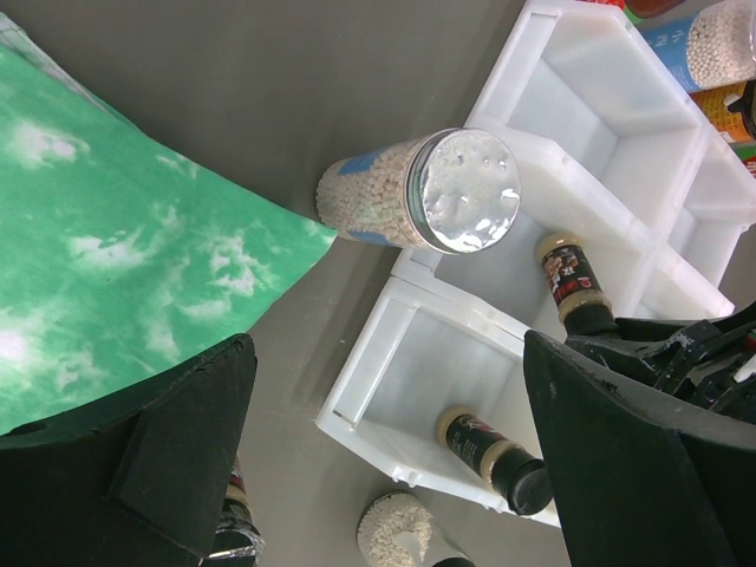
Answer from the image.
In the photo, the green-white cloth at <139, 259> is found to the left of the gripper.
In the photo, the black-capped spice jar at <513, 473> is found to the right of the gripper.
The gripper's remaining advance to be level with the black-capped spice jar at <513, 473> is 2 centimeters.
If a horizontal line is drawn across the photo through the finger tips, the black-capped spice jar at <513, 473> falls below it.
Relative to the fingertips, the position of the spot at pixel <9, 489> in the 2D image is lower.
